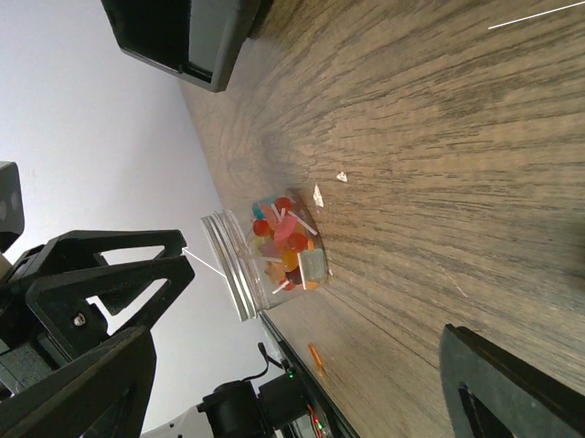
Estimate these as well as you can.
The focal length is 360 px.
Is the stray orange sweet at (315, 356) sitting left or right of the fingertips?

right

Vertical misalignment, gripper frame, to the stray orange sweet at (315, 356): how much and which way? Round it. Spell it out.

nine inches down

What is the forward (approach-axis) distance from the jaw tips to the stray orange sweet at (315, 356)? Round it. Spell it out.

nine inches

